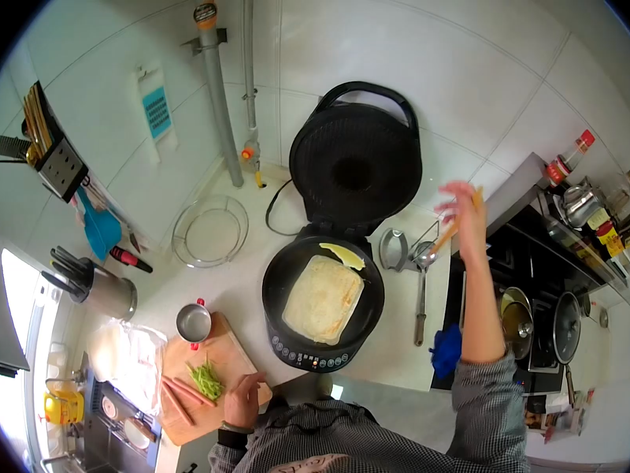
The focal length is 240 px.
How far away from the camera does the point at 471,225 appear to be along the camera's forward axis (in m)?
0.310

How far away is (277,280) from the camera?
0.660 m

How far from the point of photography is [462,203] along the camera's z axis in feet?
1.102

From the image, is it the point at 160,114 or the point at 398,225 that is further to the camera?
the point at 398,225

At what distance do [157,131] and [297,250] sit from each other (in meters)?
0.527

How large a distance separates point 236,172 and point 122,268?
0.548 meters

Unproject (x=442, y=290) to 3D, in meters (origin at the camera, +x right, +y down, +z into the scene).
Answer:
(0.429, 0.179, 0.724)

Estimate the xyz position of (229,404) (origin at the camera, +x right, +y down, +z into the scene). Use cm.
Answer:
(-16.7, 31.3, 35.5)

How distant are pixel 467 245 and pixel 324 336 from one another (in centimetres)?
42.8

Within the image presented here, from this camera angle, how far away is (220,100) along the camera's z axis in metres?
0.550

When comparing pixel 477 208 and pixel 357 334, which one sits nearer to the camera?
pixel 477 208

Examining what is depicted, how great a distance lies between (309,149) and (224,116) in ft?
0.937

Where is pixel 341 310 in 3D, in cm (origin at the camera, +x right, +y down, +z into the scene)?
(7.0, 20.1, 63.5)

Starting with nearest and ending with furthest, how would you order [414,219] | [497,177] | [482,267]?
1. [482,267]
2. [497,177]
3. [414,219]

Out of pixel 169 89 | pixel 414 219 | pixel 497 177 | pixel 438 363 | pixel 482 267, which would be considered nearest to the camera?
pixel 482 267

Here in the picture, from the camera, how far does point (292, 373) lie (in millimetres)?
605

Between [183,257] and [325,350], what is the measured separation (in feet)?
1.727

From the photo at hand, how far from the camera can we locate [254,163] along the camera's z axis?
0.750 meters

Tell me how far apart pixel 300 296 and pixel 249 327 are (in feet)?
0.598

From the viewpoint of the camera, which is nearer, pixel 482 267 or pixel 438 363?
pixel 482 267

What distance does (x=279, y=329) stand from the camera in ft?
1.969

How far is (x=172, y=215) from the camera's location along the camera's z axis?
27.34 inches

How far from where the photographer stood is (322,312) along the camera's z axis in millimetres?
629
